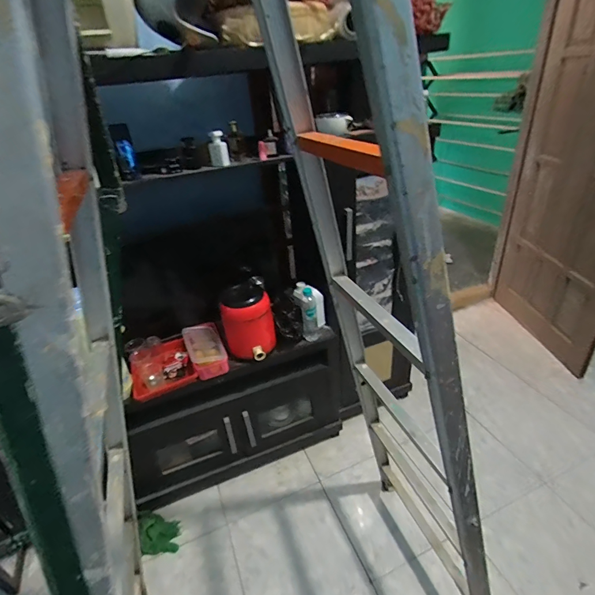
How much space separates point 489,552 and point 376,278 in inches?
41.18

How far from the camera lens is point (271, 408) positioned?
156.5cm

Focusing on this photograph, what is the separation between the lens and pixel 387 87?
1.090ft

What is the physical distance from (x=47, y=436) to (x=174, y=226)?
1502 mm

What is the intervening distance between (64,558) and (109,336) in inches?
14.16

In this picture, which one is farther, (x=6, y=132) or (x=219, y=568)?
(x=219, y=568)

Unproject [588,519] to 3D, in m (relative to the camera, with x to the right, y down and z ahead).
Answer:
(1.075, 0.818, 1.342)

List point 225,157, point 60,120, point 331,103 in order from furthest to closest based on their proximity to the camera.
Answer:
point 331,103 > point 225,157 > point 60,120

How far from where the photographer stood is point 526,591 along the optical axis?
1186 mm

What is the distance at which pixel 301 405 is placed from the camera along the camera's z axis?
63.68 inches

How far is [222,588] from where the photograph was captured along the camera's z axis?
4.138 ft

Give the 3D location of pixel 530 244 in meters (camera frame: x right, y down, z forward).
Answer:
(1.461, -0.334, 2.278)

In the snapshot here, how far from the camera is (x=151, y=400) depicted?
1258 mm

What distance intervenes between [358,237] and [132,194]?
3.404ft

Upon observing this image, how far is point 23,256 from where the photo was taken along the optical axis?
0.277 meters

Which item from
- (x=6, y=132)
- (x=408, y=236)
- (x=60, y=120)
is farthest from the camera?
(x=60, y=120)

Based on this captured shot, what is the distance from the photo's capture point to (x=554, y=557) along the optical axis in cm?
126.2

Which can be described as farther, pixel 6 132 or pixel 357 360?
pixel 357 360

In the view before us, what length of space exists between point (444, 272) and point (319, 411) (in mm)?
1327

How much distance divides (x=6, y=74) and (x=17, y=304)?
0.158m

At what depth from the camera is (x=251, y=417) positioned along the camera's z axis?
152.6 cm

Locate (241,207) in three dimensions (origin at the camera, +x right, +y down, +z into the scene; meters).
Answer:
(-0.241, -0.384, 1.557)
